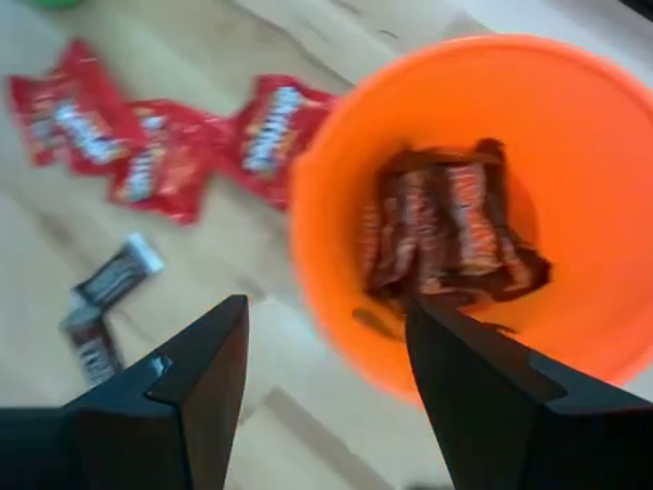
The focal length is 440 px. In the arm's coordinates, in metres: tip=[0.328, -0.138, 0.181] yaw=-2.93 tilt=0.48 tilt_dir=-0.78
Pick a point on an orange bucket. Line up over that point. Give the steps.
Orange bucket: at (607, 185)
Spot straight below the gripper: (384, 284)
Offset right in the picture: about 0.097 m
Offset up in the picture: about 0.046 m
Picture right, in the arm's axes = (cos(yaw), sin(yaw)) = (cos(-2.93), sin(-2.93)) = (-0.978, -0.210)
Picture up, in the arm's axes = (-sin(yaw), cos(yaw)) = (0.210, -0.978)
Move = offset right * picture right + offset up * picture up = 0.097 * (-0.978, -0.210) + 0.046 * (0.210, -0.978) = (-0.085, -0.065) m
New position = tip + move = (0.328, -0.138) + (-0.085, -0.065) = (0.243, -0.203) m
Distance to move = sqrt((-0.085)^2 + (-0.065)^2) = 0.107 m
Lined up to begin with (within 0.02 m)? 0.107 >= 0.02, so no
